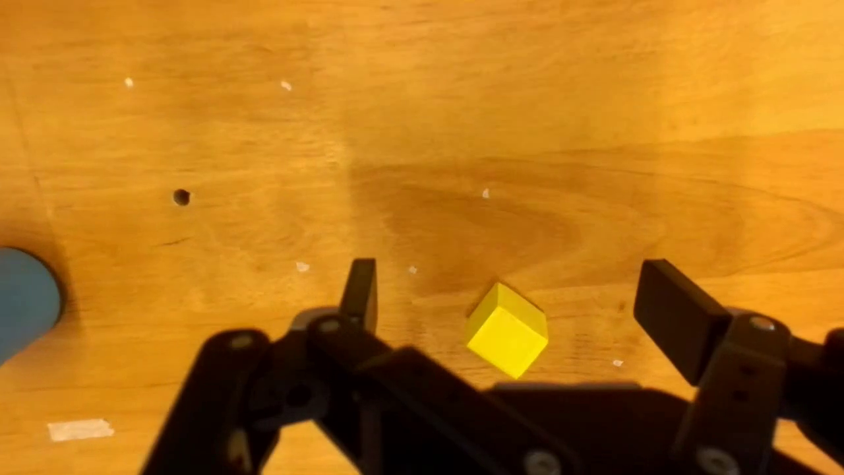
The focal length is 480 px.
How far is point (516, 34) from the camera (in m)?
0.240
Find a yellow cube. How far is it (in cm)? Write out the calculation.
Position in the image: (507, 332)
Edge pixels: (475, 307), (539, 355)
Size in the image = √((539 - 475)² + (355 - 307)²) = 80 px
Actual size ≈ 4.1 cm
Distance = focal length × actual size / size in the image = 480 × 4.1 / 80 = 24.6 cm
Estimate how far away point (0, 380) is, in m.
0.297
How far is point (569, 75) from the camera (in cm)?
24.4
